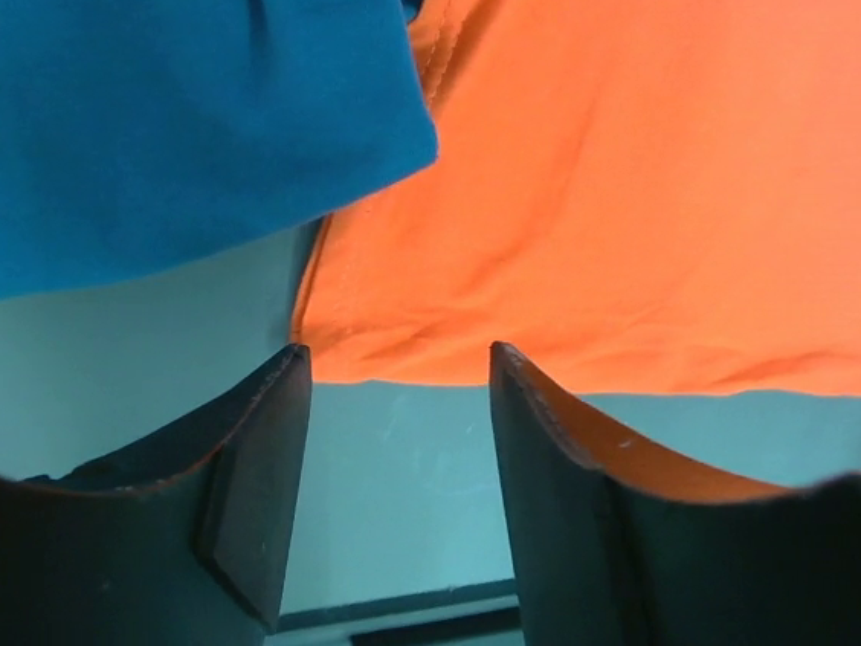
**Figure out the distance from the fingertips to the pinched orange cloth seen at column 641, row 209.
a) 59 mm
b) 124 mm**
b

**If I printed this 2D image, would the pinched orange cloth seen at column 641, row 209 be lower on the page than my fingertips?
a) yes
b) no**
b

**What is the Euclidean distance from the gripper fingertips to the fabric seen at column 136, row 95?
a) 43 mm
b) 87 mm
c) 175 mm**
b

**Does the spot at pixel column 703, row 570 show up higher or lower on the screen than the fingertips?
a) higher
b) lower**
b

